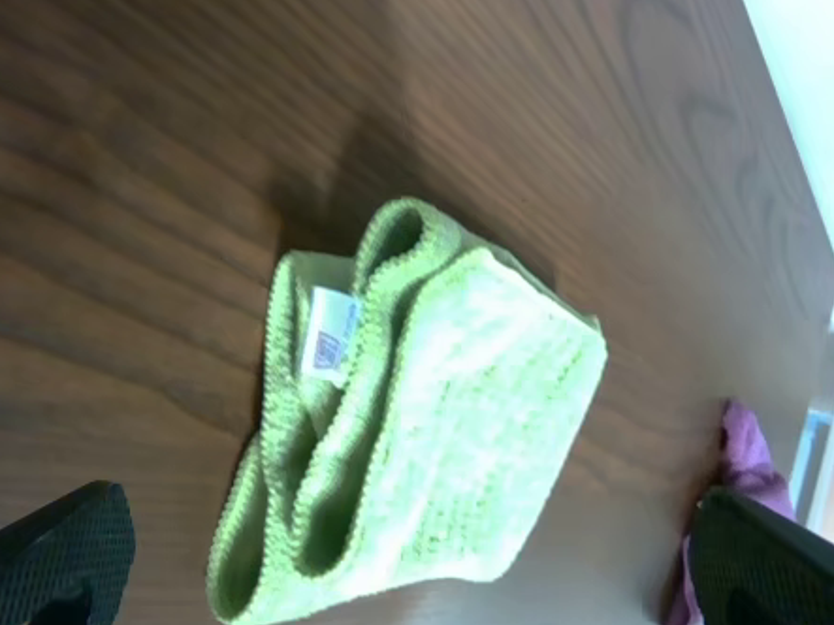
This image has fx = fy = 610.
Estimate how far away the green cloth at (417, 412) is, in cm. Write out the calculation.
Physical span ≈ 11.8 cm
Endpoints: (377, 591), (460, 226)
Span in the image = √((460 - 377)² + (591 - 226)²) = 374 px
Distance from the camera = focal length × physical span / span in the image = 610 × 11.8 / 374 = 19.2 cm
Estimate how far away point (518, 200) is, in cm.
26.8
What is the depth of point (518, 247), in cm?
27.5
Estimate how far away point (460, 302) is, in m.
0.182
